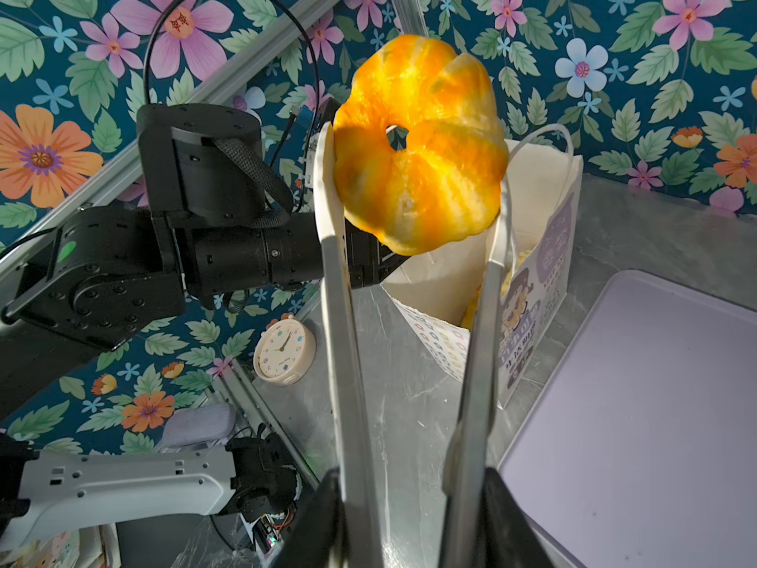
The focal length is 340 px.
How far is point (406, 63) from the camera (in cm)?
13.7
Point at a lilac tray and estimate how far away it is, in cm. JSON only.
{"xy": [666, 460], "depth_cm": 41.2}
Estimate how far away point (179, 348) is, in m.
0.671
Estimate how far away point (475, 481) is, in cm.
7.7
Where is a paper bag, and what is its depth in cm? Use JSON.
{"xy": [432, 286], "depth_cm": 42.6}
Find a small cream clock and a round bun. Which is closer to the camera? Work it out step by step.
Small cream clock: pixel (284, 353), depth ~ 67.9 cm
Round bun: pixel (422, 196), depth ~ 13.3 cm
Depths: 13.3 < 67.9
Answer: round bun
